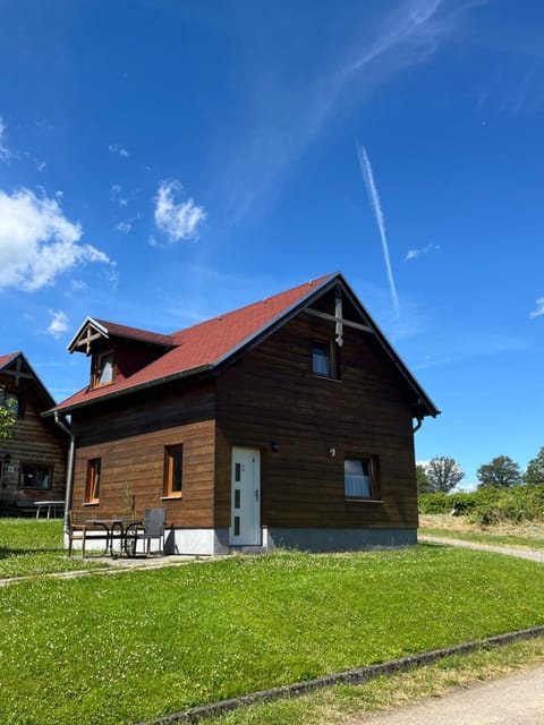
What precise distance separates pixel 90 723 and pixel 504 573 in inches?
392

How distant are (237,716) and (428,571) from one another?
724cm

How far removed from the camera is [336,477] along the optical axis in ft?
58.7

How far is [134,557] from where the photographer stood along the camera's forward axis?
1452cm

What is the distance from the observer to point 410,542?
19828 millimetres

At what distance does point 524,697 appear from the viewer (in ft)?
22.7

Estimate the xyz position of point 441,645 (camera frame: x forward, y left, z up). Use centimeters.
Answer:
(862, -217, -362)

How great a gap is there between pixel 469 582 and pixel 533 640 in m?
2.38

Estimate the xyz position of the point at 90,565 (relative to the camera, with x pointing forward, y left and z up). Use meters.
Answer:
(13.05, 3.53, -3.95)

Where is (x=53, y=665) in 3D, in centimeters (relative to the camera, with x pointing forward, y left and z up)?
(648, 210, -292)

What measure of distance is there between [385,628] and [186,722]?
3674 mm

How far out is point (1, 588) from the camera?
9.81 metres

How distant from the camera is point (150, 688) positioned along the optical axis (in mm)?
6297

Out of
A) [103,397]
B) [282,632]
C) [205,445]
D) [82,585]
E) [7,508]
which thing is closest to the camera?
[282,632]

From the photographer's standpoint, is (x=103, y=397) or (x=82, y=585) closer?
(x=82, y=585)

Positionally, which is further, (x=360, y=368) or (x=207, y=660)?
(x=360, y=368)

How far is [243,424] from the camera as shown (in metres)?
15.9

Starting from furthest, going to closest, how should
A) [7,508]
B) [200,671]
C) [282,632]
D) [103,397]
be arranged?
[7,508], [103,397], [282,632], [200,671]

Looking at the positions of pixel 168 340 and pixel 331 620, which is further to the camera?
pixel 168 340

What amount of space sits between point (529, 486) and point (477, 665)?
95.3 feet

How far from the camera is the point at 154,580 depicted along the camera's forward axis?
417 inches

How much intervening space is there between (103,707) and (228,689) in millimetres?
1239

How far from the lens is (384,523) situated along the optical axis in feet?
62.7
